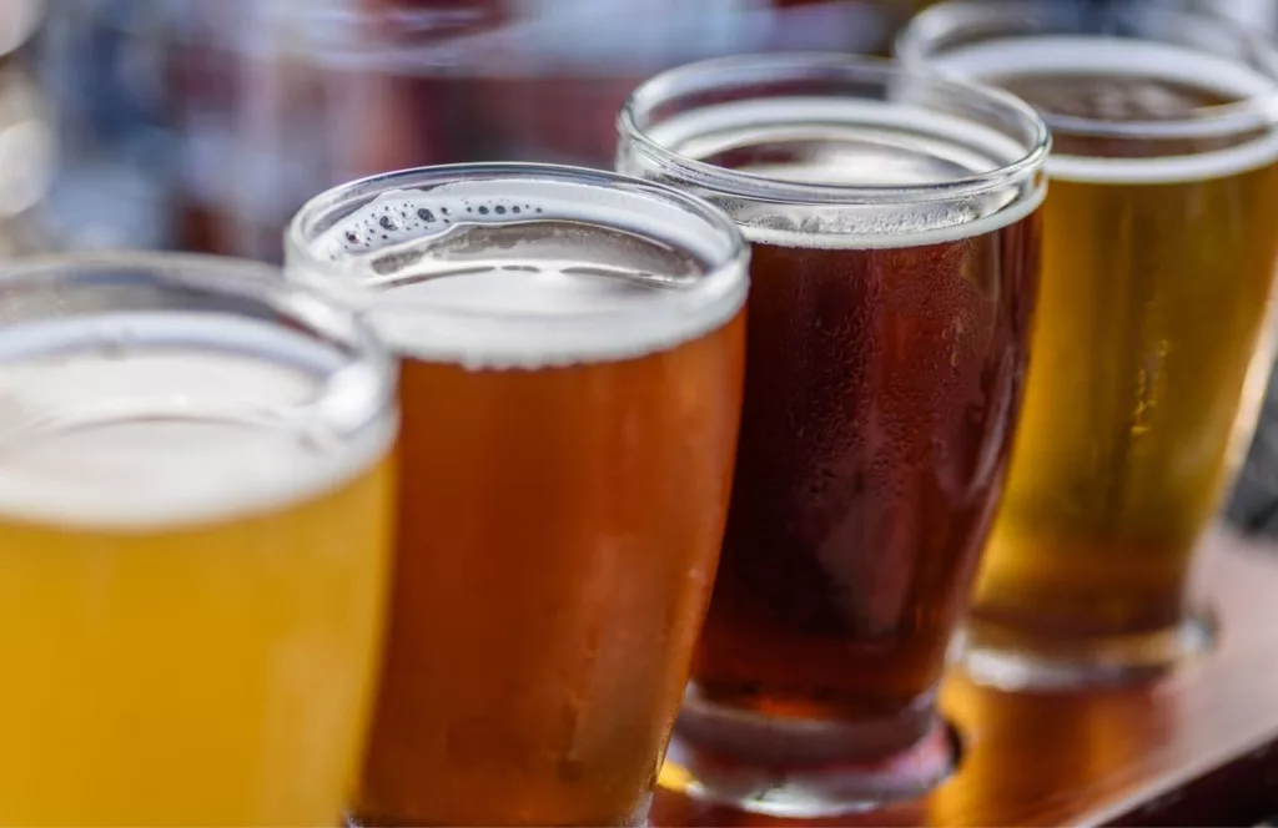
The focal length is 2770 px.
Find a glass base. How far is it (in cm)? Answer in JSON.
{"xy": [805, 762], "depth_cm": 40.8}
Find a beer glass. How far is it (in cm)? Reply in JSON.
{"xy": [848, 407], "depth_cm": 38.1}
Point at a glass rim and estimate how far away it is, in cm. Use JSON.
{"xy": [431, 176], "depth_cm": 37.0}
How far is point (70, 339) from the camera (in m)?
0.330
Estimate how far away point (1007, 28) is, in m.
0.472
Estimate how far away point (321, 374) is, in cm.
32.2
